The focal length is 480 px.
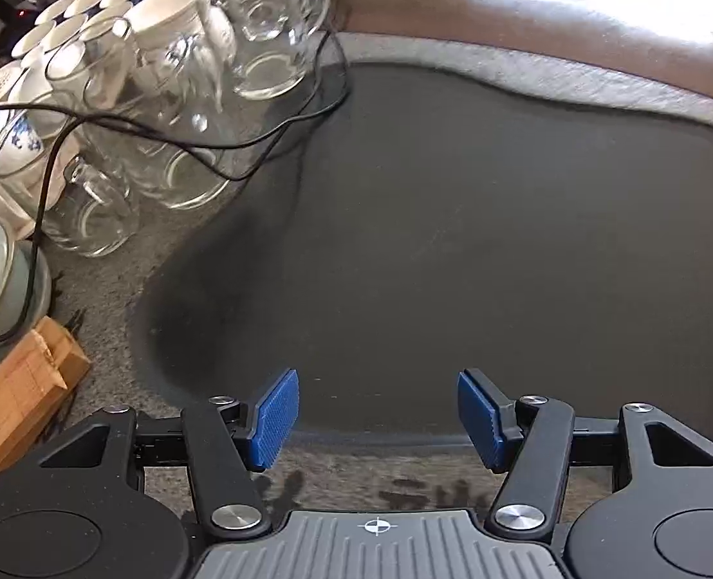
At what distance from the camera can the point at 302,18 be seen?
0.34 metres

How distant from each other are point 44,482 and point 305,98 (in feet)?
1.10

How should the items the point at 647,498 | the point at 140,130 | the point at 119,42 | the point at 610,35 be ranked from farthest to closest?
the point at 610,35, the point at 119,42, the point at 140,130, the point at 647,498

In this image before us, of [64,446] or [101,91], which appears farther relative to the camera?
[101,91]

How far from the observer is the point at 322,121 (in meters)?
0.34

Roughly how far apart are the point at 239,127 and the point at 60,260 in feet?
0.56

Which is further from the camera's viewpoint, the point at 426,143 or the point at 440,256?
the point at 426,143

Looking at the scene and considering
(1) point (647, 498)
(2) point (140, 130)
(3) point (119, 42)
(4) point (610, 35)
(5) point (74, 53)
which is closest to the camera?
(1) point (647, 498)

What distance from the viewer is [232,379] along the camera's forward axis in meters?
0.26

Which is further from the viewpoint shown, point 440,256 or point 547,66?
point 547,66

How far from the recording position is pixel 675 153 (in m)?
0.28

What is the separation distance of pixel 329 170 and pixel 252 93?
0.11 metres

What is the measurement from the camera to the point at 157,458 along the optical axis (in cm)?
9.9

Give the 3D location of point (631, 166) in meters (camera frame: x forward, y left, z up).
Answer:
(0.282, -0.188, 0.082)

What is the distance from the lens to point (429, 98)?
33.2cm

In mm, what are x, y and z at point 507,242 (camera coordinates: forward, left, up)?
(273, -89, 27)

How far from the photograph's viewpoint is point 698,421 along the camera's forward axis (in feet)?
0.68

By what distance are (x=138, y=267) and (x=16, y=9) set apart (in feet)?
2.03

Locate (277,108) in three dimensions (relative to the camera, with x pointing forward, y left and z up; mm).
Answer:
(347, 61, 138)

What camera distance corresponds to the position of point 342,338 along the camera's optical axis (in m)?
0.26

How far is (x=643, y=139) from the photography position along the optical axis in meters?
0.29

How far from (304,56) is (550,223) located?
23.2 centimetres

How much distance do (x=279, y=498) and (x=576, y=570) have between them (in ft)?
0.65
